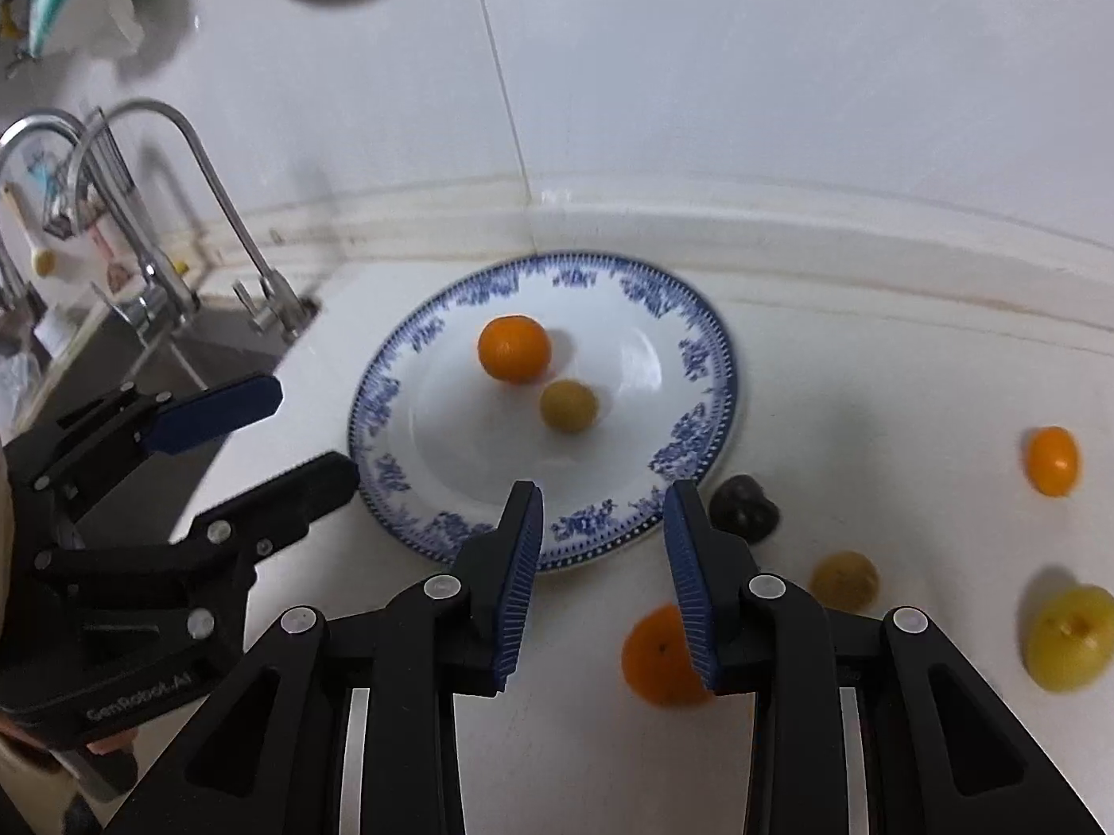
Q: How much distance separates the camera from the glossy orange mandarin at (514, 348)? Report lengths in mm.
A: 254 millimetres
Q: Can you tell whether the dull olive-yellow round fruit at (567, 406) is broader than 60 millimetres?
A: no
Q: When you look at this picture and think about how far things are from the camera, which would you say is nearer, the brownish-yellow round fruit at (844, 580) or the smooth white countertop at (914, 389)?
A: the brownish-yellow round fruit
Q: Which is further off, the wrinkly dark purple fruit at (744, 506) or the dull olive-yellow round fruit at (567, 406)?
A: the dull olive-yellow round fruit
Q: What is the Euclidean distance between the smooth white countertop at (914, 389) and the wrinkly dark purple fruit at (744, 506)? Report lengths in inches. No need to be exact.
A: 5 inches
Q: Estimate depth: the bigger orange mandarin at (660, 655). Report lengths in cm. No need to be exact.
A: 14 centimetres
